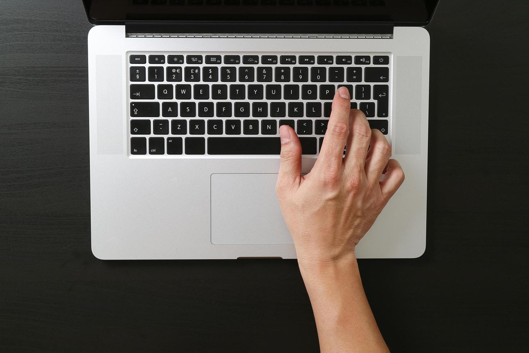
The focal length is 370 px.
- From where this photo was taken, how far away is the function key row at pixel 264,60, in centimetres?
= 39.6
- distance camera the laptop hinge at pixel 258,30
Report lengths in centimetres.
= 39.6
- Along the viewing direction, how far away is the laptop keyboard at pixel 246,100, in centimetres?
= 39.6
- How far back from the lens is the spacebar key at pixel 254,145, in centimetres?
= 39.6
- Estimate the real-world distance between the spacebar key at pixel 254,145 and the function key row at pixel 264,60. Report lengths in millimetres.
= 91
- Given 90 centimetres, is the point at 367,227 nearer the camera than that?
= Yes.
